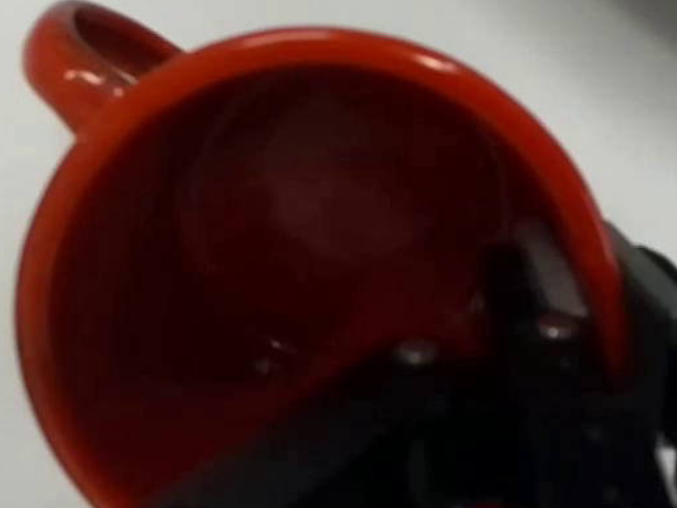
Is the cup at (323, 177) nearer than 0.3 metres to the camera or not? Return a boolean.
True
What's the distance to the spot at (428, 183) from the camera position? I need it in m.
About 0.195 metres.
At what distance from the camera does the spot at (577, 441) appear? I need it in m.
About 0.098 metres.
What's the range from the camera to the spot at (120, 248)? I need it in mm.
About 175 millimetres.
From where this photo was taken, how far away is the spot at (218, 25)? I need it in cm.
About 22.3 centimetres.
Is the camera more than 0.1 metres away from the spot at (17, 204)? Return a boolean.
True
